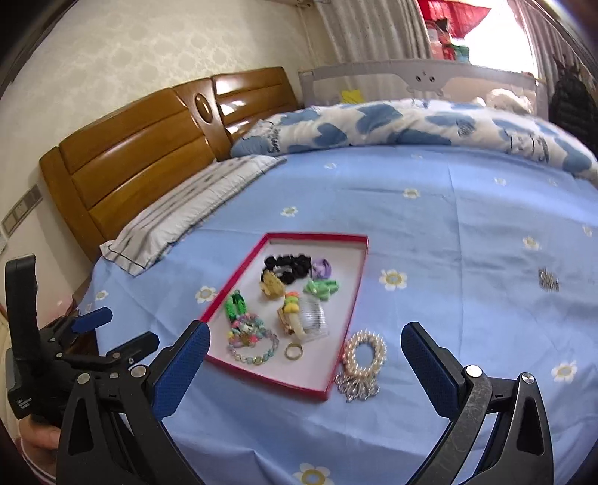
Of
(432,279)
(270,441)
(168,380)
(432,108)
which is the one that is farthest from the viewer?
(432,108)

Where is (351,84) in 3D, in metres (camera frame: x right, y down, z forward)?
(0.351, -1.270, 1.327)

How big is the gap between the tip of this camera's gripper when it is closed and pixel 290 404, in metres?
0.157

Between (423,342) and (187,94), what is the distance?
1350 mm

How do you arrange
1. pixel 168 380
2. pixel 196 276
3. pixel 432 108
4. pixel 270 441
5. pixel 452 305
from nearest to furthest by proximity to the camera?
pixel 168 380
pixel 270 441
pixel 452 305
pixel 196 276
pixel 432 108

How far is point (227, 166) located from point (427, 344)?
98.5 centimetres

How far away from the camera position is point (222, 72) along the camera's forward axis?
1.025 meters

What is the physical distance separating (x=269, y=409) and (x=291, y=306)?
137 millimetres

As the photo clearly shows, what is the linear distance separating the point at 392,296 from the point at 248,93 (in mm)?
1488

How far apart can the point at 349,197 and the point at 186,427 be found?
1.917 feet

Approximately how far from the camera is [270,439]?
189 millimetres

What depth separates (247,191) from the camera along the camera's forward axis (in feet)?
2.517

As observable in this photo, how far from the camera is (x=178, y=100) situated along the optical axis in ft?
2.740

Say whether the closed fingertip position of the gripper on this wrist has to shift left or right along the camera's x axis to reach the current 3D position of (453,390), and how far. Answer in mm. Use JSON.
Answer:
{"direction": "right", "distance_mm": 50}

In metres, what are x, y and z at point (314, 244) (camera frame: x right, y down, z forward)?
(0.020, -0.022, 0.448)

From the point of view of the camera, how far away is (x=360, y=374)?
22.6 centimetres

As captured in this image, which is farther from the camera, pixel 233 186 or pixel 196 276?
pixel 233 186

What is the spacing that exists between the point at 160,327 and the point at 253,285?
193 millimetres

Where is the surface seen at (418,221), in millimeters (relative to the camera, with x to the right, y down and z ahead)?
(239, -73, 436)

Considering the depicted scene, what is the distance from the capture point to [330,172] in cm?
73.0

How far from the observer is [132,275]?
50.3 cm

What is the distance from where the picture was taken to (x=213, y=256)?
499mm

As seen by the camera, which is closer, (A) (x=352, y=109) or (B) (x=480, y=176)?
(B) (x=480, y=176)

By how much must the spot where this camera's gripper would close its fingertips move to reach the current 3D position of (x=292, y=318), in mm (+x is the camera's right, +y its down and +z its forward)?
(-17, 45, 162)

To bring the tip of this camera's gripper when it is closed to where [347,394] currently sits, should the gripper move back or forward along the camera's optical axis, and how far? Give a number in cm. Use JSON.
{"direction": "forward", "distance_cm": 8.7}

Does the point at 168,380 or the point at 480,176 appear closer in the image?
the point at 168,380

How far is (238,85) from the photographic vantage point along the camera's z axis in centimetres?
110.8
